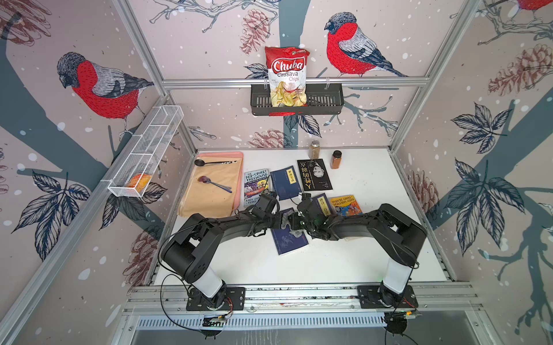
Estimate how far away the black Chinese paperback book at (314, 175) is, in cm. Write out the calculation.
Endpoints: (301, 178), (327, 172)
Real size ≈ 14.5 cm
Size in the image = √((327 − 301)² + (178 − 172)²) = 27 px
Focal length ≈ 210 px
Distance = focal length × real size / size in the image = 210 × 14.5 / 27 = 112.8 cm
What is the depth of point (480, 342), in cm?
67.1
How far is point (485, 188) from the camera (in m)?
0.712
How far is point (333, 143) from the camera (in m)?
1.255
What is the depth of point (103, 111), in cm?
67.2
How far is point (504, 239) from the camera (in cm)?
65.9
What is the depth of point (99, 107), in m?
0.657
